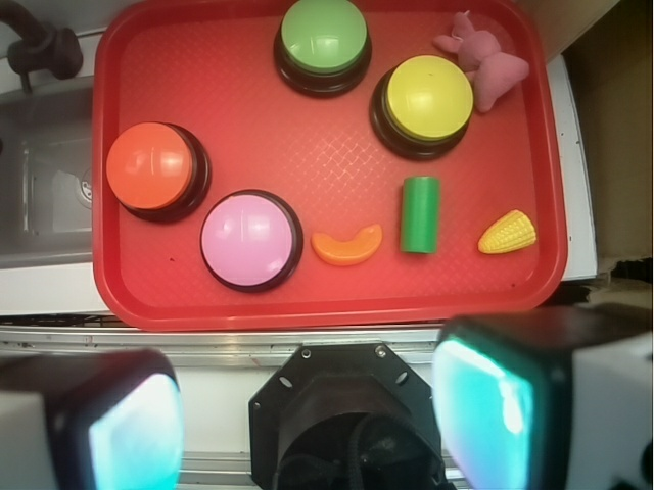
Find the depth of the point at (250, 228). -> 26 centimeters
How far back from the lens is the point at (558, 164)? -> 29 centimeters
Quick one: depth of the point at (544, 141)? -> 29 centimeters
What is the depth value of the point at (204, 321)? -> 28 centimeters
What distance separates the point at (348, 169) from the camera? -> 30 centimeters
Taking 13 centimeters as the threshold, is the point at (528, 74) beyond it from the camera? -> yes
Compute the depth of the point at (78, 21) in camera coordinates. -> 29 centimeters
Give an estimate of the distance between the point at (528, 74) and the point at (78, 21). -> 43 centimeters
